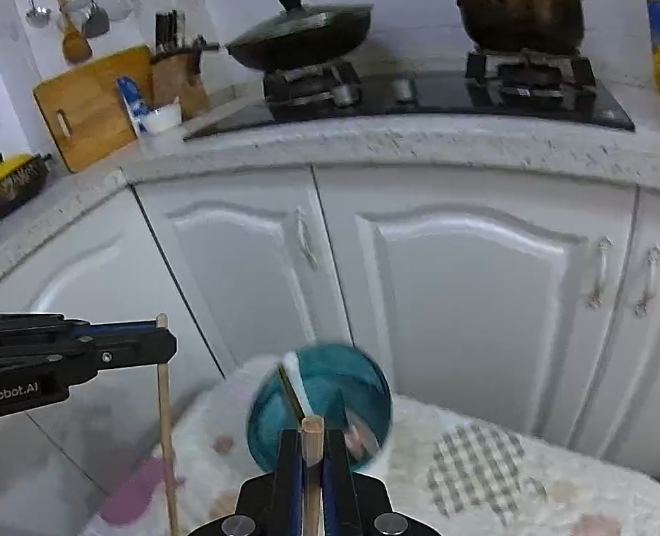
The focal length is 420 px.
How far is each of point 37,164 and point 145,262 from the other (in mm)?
442

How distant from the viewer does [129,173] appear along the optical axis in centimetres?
77.0

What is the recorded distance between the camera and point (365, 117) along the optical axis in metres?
0.574

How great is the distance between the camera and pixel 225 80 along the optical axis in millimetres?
1189

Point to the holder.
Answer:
[323, 399]

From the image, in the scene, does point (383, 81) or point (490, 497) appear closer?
point (490, 497)

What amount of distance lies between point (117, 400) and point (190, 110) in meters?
0.775

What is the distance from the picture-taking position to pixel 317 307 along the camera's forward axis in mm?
773

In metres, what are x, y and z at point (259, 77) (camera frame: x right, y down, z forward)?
(-0.198, -0.584, 1.164)

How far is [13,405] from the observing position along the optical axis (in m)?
0.119

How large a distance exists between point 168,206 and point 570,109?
0.732m

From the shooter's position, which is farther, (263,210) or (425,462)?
(263,210)

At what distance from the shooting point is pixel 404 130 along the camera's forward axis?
1.586 feet

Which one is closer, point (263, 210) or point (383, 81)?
point (263, 210)

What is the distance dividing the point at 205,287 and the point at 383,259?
0.454m

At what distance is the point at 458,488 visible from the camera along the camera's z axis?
1.151ft

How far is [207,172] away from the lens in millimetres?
696

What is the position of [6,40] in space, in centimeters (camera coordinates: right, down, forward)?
(-86.5, -69.6, 78.2)
